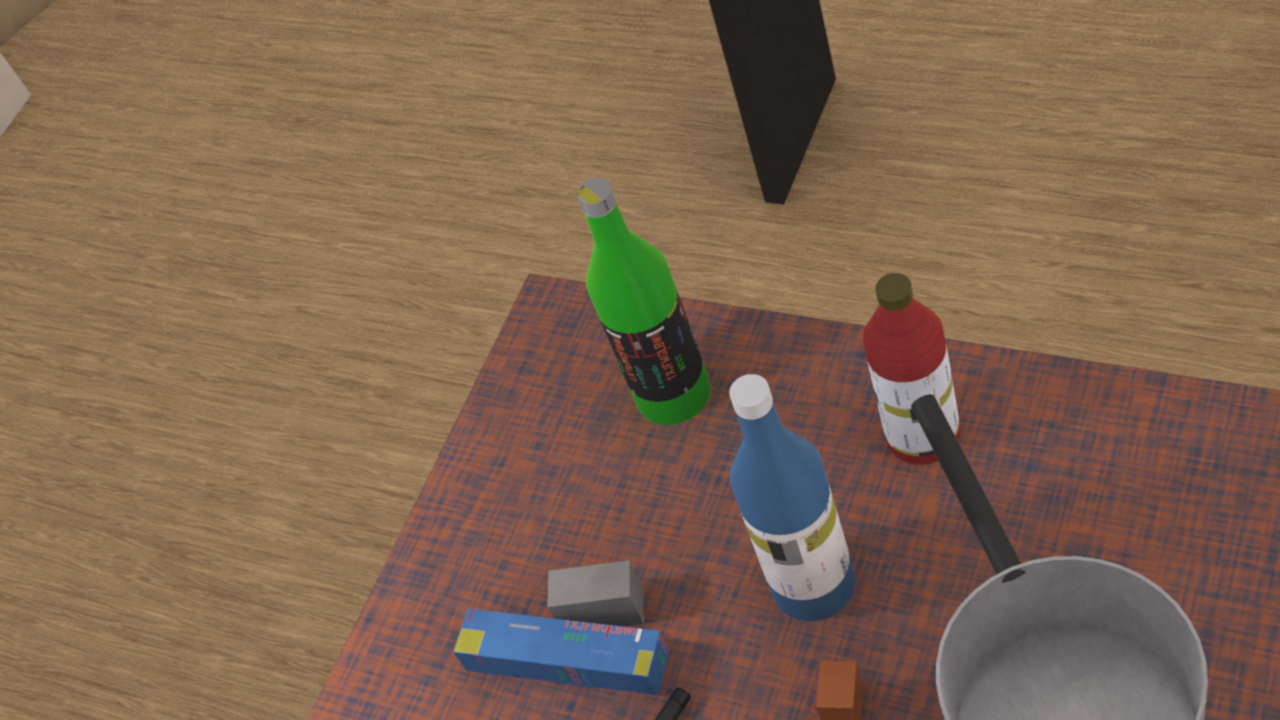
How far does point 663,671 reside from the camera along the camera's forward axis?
152.0cm

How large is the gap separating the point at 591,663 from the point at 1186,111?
184.4 centimetres

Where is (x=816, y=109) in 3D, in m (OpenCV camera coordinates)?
(0.314, -0.446, 3.083)

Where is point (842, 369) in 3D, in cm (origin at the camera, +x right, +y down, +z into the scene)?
(19.5, 0.9, 166.8)

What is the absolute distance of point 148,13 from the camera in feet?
12.414

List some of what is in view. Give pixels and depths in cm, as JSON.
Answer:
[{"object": "bottle", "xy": [642, 314], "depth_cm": 154.3}]

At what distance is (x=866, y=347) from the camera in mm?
1483

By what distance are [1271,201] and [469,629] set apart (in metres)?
1.753

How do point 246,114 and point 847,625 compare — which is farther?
point 246,114

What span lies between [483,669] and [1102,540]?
1.830 ft

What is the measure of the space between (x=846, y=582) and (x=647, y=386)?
27.4 centimetres

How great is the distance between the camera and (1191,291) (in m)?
2.702

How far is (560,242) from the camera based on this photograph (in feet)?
10.127

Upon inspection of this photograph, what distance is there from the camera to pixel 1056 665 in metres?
1.434

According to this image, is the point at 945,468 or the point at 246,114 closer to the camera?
the point at 945,468

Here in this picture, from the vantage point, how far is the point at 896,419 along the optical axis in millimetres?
1535

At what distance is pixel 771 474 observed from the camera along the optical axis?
53.32 inches

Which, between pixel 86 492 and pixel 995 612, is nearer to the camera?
pixel 995 612
